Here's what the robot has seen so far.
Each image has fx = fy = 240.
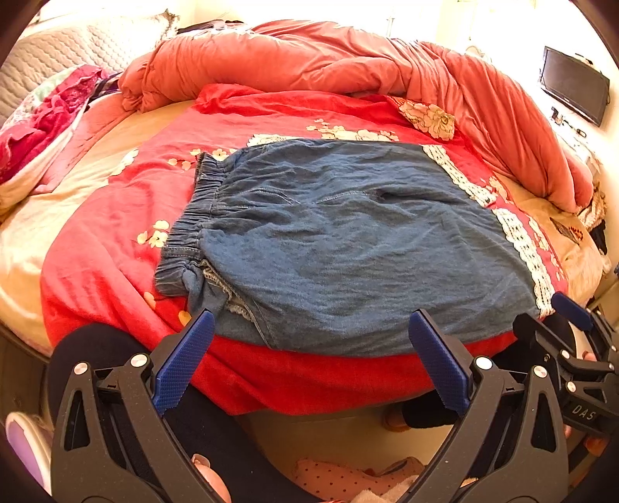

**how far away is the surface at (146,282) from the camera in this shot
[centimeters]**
Its depth is about 17.5 cm.

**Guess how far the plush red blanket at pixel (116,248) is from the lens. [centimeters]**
The plush red blanket at pixel (116,248) sits about 20.1 cm away.

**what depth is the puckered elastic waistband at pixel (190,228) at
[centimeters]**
It's about 20.1 cm away.

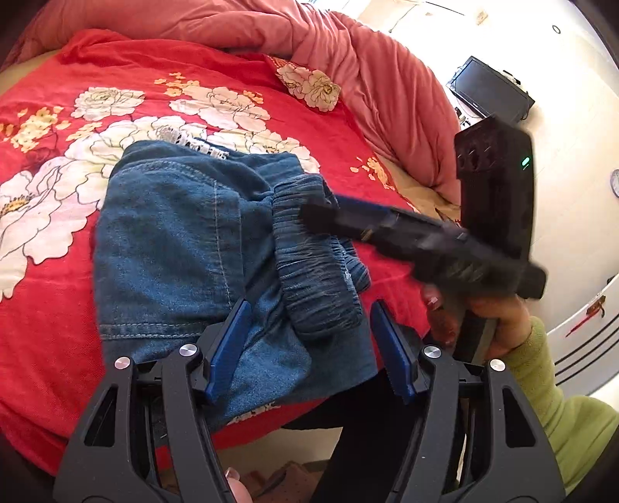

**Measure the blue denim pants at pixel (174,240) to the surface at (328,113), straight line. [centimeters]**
Around 53.5 cm, point to point.

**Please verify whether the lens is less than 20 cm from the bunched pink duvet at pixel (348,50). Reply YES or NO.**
NO

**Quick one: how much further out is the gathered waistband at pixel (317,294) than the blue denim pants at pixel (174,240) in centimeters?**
It's 2.1 cm farther away.

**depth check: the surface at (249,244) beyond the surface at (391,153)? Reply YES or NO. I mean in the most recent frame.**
NO

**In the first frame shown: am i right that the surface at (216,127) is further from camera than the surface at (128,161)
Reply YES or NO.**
YES

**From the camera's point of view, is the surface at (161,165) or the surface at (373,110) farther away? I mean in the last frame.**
My answer is the surface at (373,110).

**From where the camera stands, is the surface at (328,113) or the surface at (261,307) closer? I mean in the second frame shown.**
That would be the surface at (261,307).

